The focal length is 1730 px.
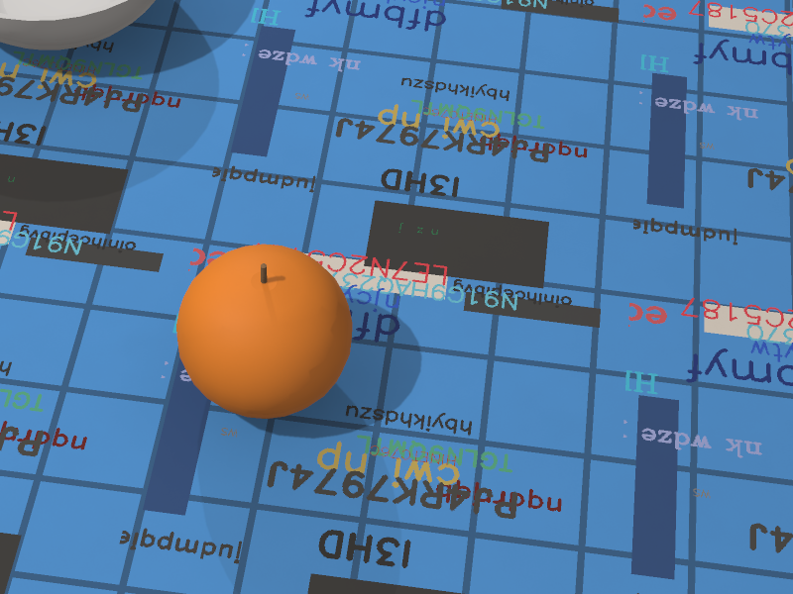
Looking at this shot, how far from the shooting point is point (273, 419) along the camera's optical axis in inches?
29.41

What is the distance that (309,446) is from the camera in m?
0.739

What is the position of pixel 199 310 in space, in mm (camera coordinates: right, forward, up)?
(-80, 708, -5)

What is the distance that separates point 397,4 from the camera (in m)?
0.911

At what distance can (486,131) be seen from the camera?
33.78 inches

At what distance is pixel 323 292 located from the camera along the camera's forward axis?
0.713 meters

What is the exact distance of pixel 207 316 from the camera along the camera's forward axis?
2.311 feet

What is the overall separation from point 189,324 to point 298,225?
0.393ft

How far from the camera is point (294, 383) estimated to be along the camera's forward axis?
0.707 meters

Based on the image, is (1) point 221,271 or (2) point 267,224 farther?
(2) point 267,224

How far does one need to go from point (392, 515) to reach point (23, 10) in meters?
0.348

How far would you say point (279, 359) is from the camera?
69.9 centimetres

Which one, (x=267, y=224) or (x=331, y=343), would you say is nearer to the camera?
(x=331, y=343)

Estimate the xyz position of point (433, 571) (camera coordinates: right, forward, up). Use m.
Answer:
(0.015, 0.705, -0.112)

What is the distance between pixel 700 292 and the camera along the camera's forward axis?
2.630 ft

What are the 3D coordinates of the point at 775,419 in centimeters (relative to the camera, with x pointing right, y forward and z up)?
(16.7, 76.0, -5.4)

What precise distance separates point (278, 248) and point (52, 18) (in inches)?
7.25

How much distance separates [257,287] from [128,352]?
91mm

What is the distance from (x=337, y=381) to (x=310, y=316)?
0.211 feet

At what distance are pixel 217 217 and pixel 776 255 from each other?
0.265 m
